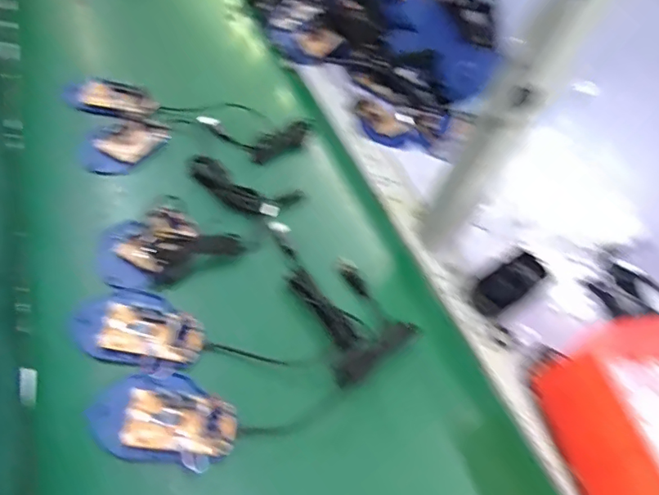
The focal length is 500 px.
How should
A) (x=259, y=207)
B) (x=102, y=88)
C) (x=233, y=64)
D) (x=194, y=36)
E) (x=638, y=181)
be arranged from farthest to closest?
(x=233, y=64) → (x=194, y=36) → (x=638, y=181) → (x=102, y=88) → (x=259, y=207)

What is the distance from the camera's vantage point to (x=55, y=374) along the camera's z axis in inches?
15.21

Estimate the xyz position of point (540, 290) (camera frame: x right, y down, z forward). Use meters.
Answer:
(0.228, 0.048, 0.570)

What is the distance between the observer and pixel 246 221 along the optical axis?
0.534 m

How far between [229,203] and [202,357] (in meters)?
0.193

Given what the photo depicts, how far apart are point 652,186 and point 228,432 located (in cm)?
63.7

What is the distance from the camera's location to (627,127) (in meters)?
0.689

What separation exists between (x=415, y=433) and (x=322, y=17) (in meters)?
0.644

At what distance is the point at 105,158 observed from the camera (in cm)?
54.8

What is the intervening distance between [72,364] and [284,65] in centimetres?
54.8

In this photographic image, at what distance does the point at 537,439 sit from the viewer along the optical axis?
1.484 feet

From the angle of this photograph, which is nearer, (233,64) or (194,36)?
(194,36)

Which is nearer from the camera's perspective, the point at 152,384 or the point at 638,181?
the point at 152,384

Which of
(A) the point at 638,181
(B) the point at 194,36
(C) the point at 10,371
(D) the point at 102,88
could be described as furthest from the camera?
(B) the point at 194,36

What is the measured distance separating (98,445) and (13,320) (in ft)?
0.473

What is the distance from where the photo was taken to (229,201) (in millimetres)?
550

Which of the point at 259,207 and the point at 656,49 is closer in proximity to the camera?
the point at 259,207

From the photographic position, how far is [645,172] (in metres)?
0.703

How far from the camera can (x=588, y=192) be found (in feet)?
2.397

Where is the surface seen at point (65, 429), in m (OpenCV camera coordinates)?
(-0.201, 0.138, 0.357)

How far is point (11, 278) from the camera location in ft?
1.439

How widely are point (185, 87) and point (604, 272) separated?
961 mm

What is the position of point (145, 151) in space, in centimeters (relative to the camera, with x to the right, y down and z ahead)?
(-21.7, -11.2, 57.3)
